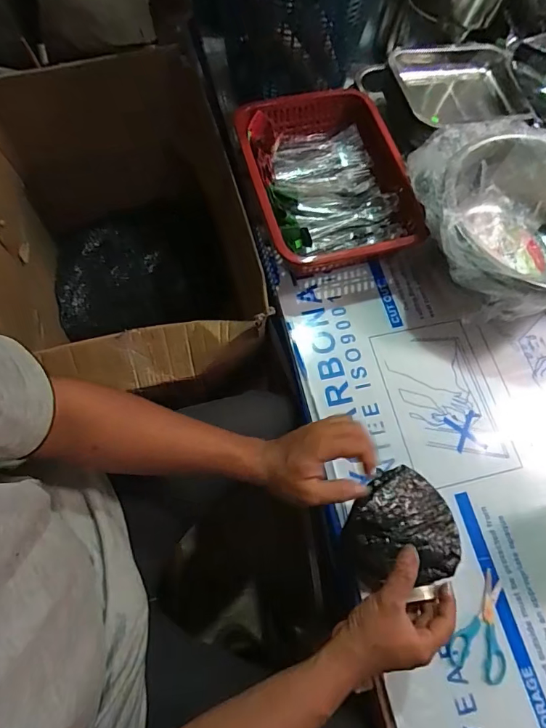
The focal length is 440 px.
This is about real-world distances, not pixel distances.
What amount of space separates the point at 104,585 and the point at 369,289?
22.12 inches

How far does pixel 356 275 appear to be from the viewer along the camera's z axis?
74.5 cm

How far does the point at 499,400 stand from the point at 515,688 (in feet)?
1.209

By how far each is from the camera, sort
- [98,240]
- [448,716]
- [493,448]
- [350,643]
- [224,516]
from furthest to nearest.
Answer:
[98,240], [224,516], [493,448], [448,716], [350,643]

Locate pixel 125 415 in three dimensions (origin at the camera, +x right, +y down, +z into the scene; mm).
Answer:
(-141, 49, 422)

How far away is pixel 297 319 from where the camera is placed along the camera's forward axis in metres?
0.710

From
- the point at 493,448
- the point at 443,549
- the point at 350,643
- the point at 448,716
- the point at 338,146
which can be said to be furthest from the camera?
the point at 338,146

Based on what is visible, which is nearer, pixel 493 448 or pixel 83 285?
pixel 493 448

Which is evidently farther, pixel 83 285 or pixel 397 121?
pixel 83 285

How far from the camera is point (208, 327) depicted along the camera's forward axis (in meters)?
0.724

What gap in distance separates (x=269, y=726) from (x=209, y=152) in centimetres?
103.9

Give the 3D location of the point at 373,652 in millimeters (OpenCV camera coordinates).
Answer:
(89, 255, 390)

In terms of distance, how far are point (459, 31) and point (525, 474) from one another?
32.17 inches

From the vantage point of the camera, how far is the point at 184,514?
1003 mm

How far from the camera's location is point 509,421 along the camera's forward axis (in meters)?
0.666

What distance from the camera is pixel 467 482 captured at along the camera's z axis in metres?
0.625

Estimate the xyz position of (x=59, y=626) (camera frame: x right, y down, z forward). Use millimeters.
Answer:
(-163, 200, 337)

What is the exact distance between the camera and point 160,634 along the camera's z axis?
53.1 centimetres

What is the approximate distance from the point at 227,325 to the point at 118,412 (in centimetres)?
33.1

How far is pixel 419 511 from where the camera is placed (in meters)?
0.461

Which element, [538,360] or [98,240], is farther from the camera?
[98,240]

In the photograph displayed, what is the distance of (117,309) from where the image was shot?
1.112 meters

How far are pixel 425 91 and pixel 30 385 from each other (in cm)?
86.4
